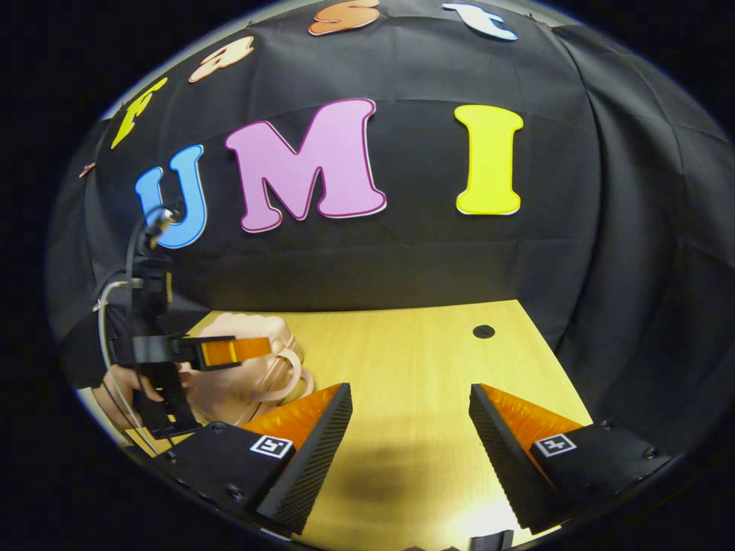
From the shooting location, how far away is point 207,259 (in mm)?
621

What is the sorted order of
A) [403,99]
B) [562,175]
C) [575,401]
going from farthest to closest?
[562,175], [403,99], [575,401]

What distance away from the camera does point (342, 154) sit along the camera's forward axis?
460 millimetres

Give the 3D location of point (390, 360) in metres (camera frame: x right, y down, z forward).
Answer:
(0.048, 0.217, 0.517)

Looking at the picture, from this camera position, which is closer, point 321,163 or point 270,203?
point 321,163

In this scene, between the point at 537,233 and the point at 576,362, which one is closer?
the point at 537,233

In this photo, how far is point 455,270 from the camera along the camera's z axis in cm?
60.6

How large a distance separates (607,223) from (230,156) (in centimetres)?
103.8

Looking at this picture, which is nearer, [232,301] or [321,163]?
[321,163]

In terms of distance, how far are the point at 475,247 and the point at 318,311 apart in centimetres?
50.0

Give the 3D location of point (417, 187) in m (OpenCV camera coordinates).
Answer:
(0.103, -0.217, 0.494)

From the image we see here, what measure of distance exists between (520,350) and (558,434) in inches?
19.32

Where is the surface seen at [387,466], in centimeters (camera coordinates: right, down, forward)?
(1.4, 33.3, 26.6)

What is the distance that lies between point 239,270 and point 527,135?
34.09 inches

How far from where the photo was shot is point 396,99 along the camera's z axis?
0.391 m

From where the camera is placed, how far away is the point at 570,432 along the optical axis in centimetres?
5.0

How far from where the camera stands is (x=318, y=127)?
0.428m

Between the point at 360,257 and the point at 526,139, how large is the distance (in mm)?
537

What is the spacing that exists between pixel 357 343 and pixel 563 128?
854mm

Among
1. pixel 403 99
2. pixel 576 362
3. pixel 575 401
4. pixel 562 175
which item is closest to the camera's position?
pixel 575 401

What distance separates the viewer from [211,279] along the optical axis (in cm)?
67.8

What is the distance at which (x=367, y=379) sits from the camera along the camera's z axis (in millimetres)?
470

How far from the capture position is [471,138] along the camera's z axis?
42.2 centimetres
